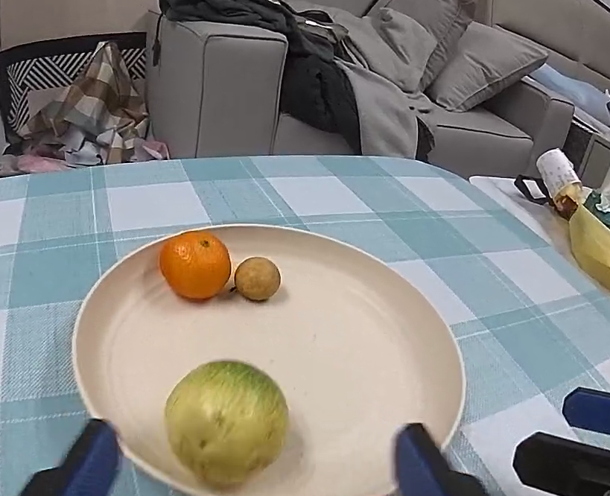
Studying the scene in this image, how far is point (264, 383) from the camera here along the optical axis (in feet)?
0.53

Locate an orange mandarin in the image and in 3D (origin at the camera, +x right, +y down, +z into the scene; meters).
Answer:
(195,264), at (-0.059, 0.009, 0.244)

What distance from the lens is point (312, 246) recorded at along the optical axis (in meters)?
0.30

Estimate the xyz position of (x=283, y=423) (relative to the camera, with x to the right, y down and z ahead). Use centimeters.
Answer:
(-0.7, 6.4, 15.9)

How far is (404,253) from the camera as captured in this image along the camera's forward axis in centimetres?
36.2

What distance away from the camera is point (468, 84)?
4.476 ft

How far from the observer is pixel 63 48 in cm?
124.0

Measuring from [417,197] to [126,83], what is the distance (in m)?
1.23

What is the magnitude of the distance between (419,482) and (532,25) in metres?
2.39

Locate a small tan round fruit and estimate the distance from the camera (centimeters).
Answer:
(258, 278), 26.2 centimeters

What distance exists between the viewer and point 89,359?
0.19 meters

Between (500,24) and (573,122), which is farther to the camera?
(500,24)

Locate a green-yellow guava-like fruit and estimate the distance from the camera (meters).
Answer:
[227,424], 0.143 meters

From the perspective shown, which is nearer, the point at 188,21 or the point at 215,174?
the point at 215,174

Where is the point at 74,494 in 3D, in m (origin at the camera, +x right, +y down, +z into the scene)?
(-0.045, 0.047, 0.072)

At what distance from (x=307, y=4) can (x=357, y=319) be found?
4.540 feet

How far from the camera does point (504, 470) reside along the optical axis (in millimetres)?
200

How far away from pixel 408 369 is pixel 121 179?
0.30 m

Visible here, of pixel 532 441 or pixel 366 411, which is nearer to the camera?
pixel 532 441

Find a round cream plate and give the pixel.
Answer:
[342, 315]

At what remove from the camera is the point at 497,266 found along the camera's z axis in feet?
1.23
